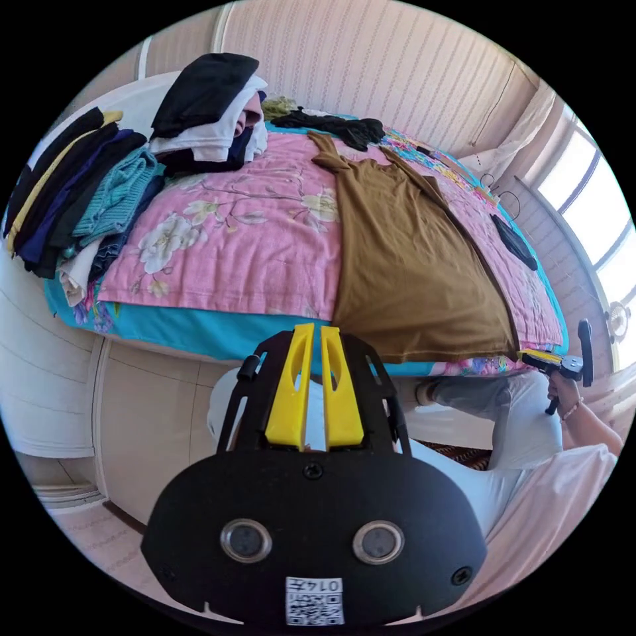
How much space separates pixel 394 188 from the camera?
0.42 m

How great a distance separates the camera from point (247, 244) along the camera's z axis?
24.7 centimetres

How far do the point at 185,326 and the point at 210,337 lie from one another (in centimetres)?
4.6

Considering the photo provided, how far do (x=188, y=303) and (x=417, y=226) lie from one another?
457 millimetres

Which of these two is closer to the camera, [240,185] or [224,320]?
[224,320]

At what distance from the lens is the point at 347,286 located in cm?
25.5

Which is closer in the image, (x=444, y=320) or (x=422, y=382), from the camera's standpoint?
(x=444, y=320)

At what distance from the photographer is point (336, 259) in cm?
26.8

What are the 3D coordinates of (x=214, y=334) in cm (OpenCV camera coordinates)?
(-14.9, 1.4, 24.0)

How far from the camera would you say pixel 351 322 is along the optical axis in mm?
255

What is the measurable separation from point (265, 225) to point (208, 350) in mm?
215

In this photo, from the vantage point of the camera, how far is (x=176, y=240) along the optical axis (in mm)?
230

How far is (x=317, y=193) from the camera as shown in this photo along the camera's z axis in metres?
0.32

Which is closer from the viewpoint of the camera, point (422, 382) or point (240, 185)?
point (240, 185)

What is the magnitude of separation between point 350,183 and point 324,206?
10.8 cm

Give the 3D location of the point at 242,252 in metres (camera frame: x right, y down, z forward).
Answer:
(-0.111, -0.104, 0.243)

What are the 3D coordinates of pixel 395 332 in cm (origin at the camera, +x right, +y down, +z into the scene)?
(11.2, 1.3, 26.5)

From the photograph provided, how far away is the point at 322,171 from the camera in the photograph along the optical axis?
372mm

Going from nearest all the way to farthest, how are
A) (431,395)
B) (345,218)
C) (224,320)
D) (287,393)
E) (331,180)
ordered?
(287,393)
(224,320)
(345,218)
(331,180)
(431,395)

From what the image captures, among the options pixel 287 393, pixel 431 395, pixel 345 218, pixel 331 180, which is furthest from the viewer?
pixel 431 395

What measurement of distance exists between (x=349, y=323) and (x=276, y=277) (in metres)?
0.12

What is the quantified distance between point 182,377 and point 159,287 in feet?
2.03

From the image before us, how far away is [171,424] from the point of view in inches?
22.14
